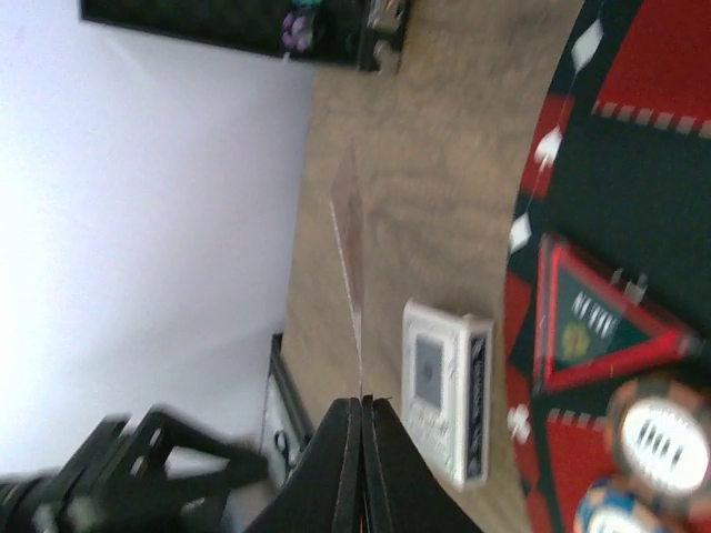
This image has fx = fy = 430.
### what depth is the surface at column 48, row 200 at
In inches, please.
Roughly 20.0 in.

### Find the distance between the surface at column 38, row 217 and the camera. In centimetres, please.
Roughly 51.1 cm.

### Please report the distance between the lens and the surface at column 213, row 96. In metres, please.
Roughly 0.525 m.

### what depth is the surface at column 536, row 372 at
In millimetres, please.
Roughly 201 mm.

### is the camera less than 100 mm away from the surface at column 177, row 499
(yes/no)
No.

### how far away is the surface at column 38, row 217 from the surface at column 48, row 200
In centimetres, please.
Roughly 2.4 cm.

